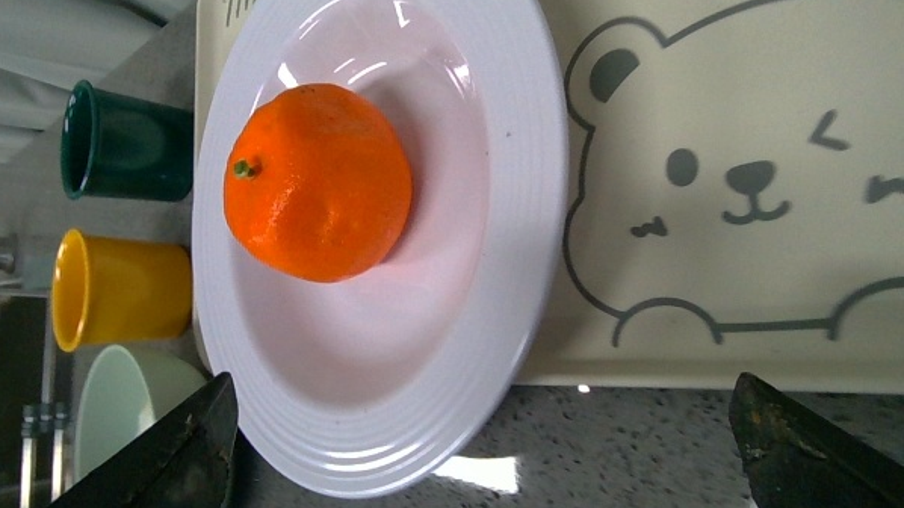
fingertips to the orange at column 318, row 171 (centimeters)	12.3
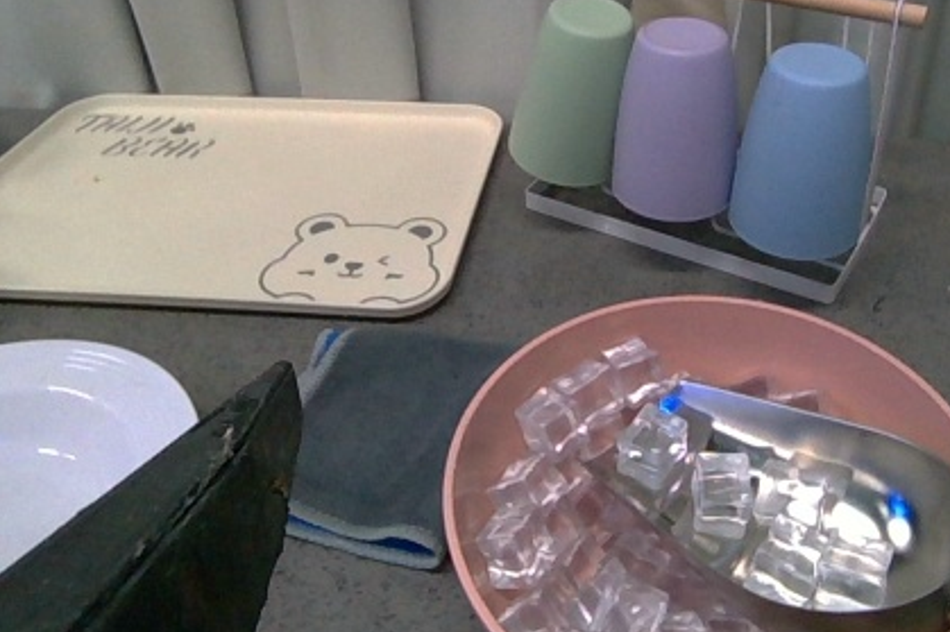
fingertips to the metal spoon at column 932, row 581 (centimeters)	23.4
